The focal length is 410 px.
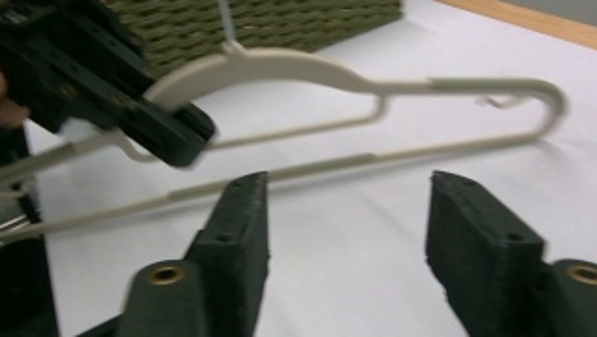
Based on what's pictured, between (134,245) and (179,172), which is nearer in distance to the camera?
(134,245)

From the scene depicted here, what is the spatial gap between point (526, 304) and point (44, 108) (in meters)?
0.199

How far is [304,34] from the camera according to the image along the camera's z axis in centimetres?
44.7

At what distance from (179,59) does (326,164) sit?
0.614 feet

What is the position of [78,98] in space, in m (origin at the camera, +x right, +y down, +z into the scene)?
(-0.101, -0.032, 0.191)

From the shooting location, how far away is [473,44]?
42.8 centimetres

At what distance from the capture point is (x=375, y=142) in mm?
324

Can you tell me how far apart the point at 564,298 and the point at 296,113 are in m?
0.320

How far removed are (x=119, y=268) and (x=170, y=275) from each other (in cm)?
21.3

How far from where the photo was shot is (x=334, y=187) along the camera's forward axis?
0.954 feet

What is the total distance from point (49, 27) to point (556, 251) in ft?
0.965

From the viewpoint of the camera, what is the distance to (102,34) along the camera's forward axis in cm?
22.0

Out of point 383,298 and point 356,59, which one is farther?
point 356,59

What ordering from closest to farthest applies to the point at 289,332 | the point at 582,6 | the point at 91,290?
the point at 289,332 < the point at 91,290 < the point at 582,6

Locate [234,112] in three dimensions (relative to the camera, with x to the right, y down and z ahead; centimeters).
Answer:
(-6.0, -5.3, 39.0)

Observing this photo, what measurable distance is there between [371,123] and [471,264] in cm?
27.2

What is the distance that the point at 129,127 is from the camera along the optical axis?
0.678 feet

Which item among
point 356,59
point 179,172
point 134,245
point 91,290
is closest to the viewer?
point 91,290

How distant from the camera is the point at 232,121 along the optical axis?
37.7 centimetres

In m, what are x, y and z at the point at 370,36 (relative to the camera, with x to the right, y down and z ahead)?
(0.084, -0.154, 0.478)

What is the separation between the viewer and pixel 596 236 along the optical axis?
228 mm

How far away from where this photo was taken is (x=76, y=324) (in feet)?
0.774

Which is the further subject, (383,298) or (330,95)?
(330,95)
